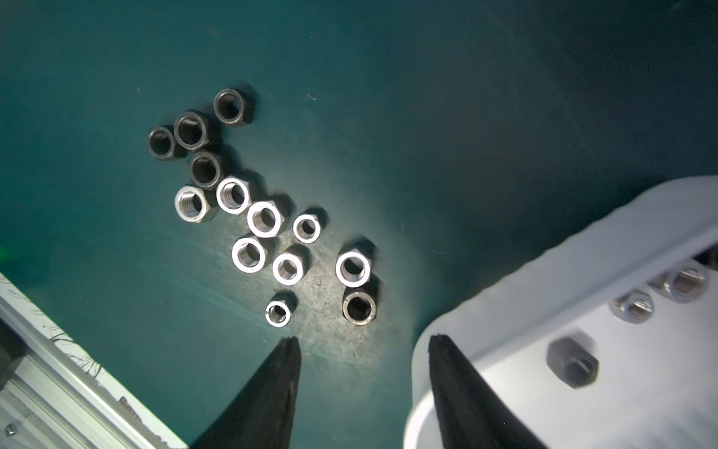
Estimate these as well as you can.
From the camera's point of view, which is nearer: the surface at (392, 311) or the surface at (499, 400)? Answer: the surface at (499, 400)
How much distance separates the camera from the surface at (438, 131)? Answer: about 16.4 centimetres
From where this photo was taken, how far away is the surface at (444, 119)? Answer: about 16.2 centimetres
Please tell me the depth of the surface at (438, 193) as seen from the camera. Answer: about 16.8 centimetres
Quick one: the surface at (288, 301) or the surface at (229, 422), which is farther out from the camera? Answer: the surface at (288, 301)
